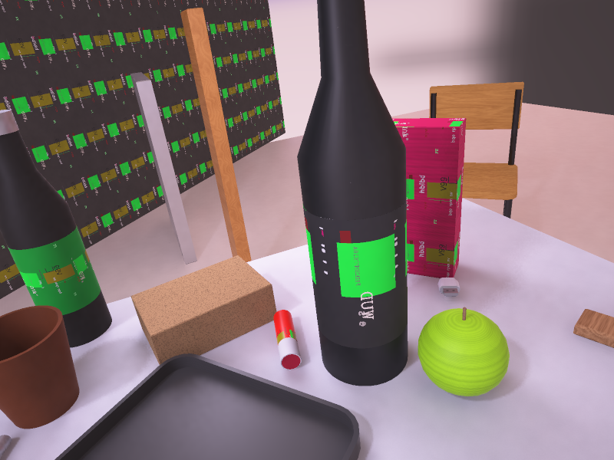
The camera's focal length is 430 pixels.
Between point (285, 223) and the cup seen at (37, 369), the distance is 101.4 inches.
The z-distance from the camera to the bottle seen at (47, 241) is 15.4 inches.
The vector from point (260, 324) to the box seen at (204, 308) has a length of 2.5 inches.
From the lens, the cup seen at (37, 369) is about 12.8 inches away.
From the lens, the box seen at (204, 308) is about 15.6 inches away.
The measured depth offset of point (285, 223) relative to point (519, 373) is 100.6 inches.
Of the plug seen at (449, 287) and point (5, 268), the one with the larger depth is point (5, 268).
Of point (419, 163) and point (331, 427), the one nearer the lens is point (331, 427).
